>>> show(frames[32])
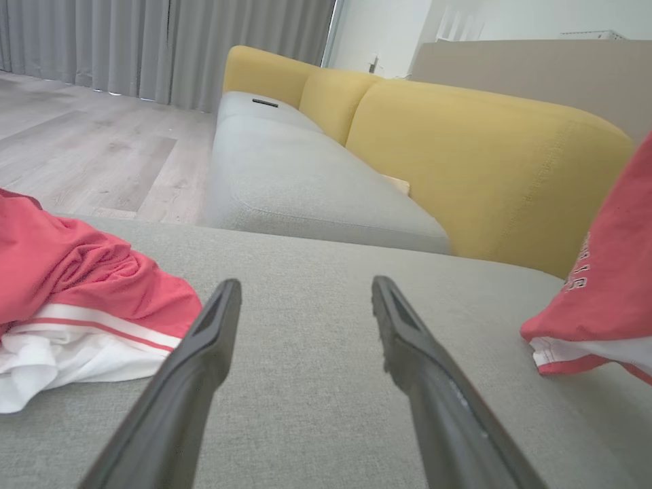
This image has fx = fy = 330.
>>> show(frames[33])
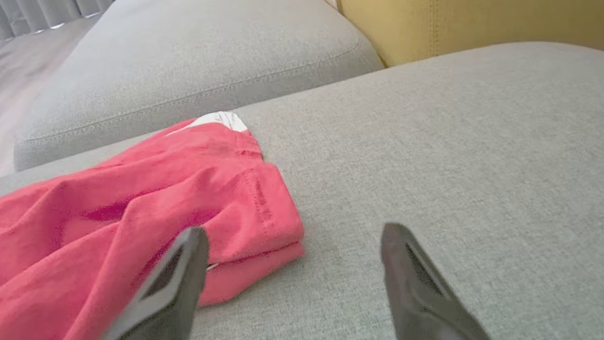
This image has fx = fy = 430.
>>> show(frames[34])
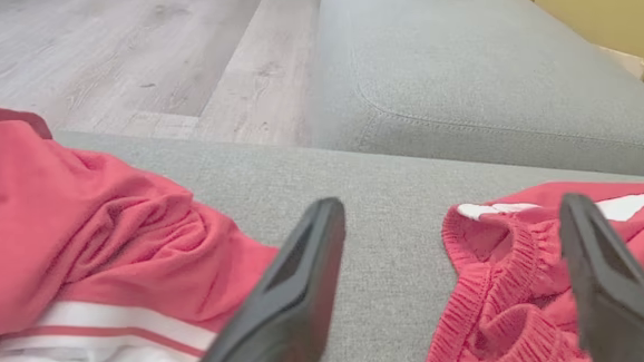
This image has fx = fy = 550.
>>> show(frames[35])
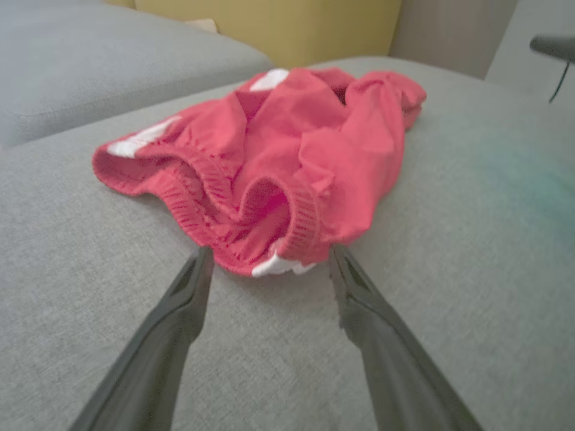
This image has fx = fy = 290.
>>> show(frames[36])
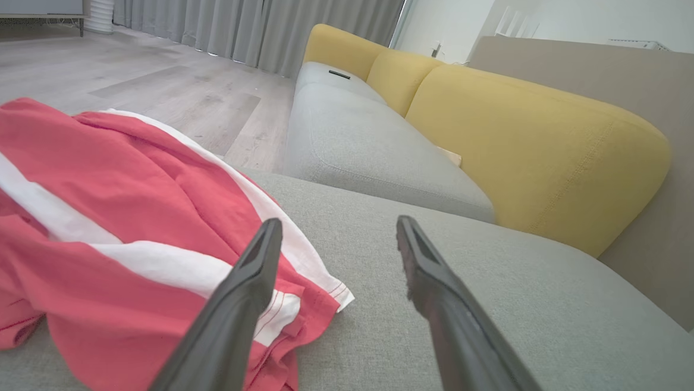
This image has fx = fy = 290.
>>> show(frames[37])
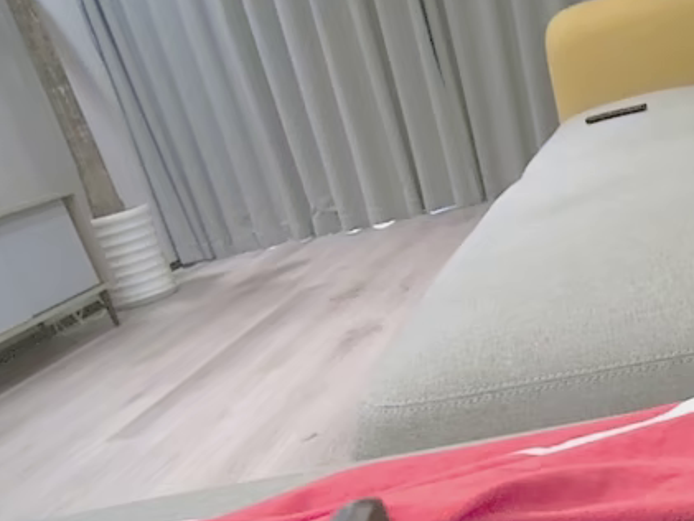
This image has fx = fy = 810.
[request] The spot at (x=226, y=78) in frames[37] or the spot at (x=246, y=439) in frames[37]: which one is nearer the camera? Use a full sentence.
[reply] Between the spot at (x=226, y=78) in frames[37] and the spot at (x=246, y=439) in frames[37], the one closer to the camera is the spot at (x=246, y=439) in frames[37].
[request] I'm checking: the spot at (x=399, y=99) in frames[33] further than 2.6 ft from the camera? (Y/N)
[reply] N
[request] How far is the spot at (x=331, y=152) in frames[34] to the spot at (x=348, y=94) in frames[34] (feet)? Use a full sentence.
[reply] In the real scene, the spot at (x=331, y=152) in frames[34] and the spot at (x=348, y=94) in frames[34] are separated by 1 ft, point to point.
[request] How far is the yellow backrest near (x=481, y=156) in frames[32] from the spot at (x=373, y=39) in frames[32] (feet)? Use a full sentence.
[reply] The straight-line distance between the yellow backrest near (x=481, y=156) in frames[32] and the spot at (x=373, y=39) in frames[32] is 6 ft.
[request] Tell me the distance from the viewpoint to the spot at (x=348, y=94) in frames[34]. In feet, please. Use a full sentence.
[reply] The distance from the camera to the spot at (x=348, y=94) in frames[34] comes out to 2 ft.
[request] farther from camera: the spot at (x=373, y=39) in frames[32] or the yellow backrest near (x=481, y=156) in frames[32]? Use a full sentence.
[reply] Measured from the camera, the farther of the spot at (x=373, y=39) in frames[32] and the yellow backrest near (x=481, y=156) in frames[32] is the spot at (x=373, y=39) in frames[32].
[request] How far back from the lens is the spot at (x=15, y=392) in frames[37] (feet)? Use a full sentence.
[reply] The spot at (x=15, y=392) in frames[37] lies at roughly 9 ft from the camera.
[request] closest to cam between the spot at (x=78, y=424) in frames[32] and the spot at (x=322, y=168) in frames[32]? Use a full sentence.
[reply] The nearer to the camera, of the spot at (x=78, y=424) in frames[32] and the spot at (x=322, y=168) in frames[32], is the spot at (x=78, y=424) in frames[32].
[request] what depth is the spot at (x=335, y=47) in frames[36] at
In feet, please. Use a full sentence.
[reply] From the look of it, the spot at (x=335, y=47) in frames[36] is 9 ft from the camera.
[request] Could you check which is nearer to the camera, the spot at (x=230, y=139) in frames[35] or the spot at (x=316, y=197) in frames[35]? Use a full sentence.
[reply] Comparing how far the spot at (x=230, y=139) in frames[35] and the spot at (x=316, y=197) in frames[35] are from the camera, the nearer is the spot at (x=316, y=197) in frames[35].
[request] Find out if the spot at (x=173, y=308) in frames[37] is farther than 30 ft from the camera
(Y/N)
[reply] N
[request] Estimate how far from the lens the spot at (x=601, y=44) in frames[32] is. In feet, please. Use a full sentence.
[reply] The depth of the spot at (x=601, y=44) in frames[32] is 3 ft.
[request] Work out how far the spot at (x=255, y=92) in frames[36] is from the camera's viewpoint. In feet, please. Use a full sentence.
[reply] The camera sees the spot at (x=255, y=92) in frames[36] at a depth of 8 ft.
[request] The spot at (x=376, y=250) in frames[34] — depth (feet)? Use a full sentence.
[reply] The camera is separated from the spot at (x=376, y=250) in frames[34] by 1 ft.
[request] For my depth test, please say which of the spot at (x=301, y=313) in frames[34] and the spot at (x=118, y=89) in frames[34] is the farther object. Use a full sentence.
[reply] Of the spot at (x=301, y=313) in frames[34] and the spot at (x=118, y=89) in frames[34], the camera is farther from the spot at (x=118, y=89) in frames[34].
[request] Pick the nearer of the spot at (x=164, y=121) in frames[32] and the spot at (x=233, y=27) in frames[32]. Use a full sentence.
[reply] In the comparison between the spot at (x=164, y=121) in frames[32] and the spot at (x=233, y=27) in frames[32], the closer to the camera is the spot at (x=164, y=121) in frames[32].
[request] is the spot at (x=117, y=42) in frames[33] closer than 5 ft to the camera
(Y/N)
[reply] Y
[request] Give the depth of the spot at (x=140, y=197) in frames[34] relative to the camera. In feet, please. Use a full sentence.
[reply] The distance from the camera to the spot at (x=140, y=197) in frames[34] comes out to 1 ft.
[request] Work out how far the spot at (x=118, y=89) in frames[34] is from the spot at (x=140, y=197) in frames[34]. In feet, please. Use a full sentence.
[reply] Measured in 3D, the distance from the spot at (x=118, y=89) in frames[34] to the spot at (x=140, y=197) in frames[34] is 4 ft.
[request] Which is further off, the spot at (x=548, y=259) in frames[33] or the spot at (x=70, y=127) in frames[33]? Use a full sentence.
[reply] Between the spot at (x=548, y=259) in frames[33] and the spot at (x=70, y=127) in frames[33], the one lying at greater depth is the spot at (x=70, y=127) in frames[33].
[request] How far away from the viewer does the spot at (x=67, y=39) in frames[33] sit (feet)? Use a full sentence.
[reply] From the look of it, the spot at (x=67, y=39) in frames[33] is 9 ft from the camera.
